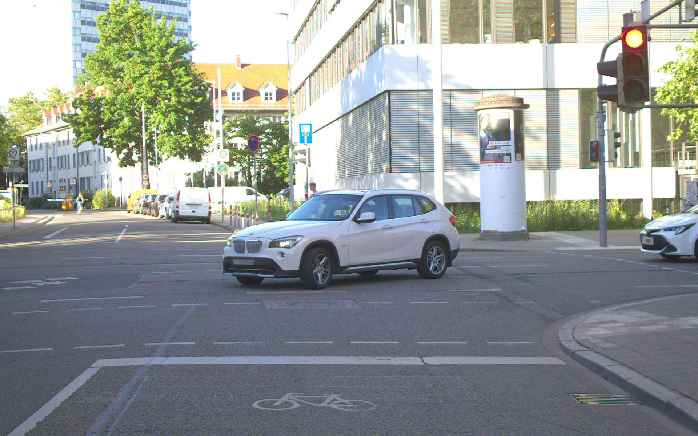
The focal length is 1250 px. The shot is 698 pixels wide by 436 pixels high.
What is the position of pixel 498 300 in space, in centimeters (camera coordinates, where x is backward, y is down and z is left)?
(-1755, 122, -214)

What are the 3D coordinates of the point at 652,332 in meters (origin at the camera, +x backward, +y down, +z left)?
(-13.36, 1.27, -3.28)

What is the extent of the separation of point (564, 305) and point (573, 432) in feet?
28.3

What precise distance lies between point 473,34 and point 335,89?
2053 cm

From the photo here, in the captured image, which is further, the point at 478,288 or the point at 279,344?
the point at 478,288

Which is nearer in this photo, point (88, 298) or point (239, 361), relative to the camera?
point (239, 361)

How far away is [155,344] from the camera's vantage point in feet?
41.8

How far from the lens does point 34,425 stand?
849 centimetres

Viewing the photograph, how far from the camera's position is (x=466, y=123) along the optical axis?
4730cm

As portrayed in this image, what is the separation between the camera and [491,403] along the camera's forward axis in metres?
9.34

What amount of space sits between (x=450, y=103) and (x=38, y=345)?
31.3 m

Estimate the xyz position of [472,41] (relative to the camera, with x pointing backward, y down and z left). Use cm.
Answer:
(-5189, -712, -523)

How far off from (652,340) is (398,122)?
3514cm

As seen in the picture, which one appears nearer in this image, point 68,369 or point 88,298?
point 68,369

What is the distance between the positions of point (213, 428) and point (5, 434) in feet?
4.61

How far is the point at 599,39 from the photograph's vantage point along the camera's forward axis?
157 ft

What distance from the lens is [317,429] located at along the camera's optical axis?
8.22 metres

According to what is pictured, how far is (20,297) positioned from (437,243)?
22.3ft

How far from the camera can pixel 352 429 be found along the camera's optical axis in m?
8.24

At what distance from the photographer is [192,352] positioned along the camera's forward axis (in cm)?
1204

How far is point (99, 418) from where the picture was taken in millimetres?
8588

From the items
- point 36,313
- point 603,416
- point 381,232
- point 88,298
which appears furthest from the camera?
point 381,232

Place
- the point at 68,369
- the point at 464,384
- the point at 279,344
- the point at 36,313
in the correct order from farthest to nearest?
the point at 36,313 > the point at 279,344 > the point at 68,369 > the point at 464,384
